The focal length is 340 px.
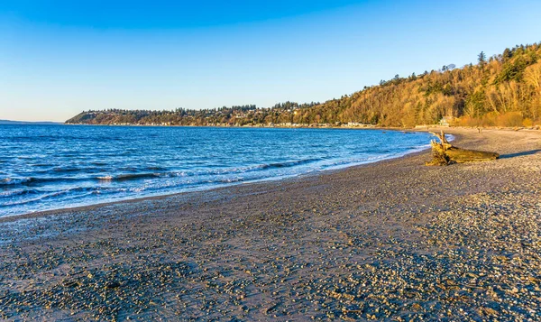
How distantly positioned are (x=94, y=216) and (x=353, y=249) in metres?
9.33

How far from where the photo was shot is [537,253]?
655cm

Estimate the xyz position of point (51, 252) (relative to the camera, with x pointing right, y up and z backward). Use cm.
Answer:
(-513, -214, -801)

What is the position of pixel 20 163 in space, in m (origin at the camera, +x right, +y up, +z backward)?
(-21.85, -0.24, -29.78)

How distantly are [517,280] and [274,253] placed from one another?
14.0 ft

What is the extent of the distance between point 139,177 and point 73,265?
16992mm

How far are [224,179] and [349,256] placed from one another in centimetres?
1624

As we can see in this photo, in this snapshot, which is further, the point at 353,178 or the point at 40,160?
the point at 40,160

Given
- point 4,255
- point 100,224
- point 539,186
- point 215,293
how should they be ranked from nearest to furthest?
point 215,293
point 4,255
point 100,224
point 539,186

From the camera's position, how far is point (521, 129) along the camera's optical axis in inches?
2591

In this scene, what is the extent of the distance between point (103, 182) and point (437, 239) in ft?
63.8

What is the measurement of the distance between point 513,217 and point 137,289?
9434mm

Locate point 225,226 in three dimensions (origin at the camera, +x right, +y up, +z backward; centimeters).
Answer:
(-129, -191, -988)

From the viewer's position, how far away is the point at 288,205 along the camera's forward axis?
12828 mm

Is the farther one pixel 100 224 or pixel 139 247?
pixel 100 224

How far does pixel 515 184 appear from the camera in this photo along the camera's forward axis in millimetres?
14086

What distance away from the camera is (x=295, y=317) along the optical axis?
15.4 ft

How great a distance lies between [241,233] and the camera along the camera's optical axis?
9109 mm

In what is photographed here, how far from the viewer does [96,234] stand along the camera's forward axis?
959cm

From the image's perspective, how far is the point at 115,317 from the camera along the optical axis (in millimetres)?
4871

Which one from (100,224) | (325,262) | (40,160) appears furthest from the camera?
(40,160)

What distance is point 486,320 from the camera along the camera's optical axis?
438 cm

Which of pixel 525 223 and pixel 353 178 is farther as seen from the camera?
pixel 353 178
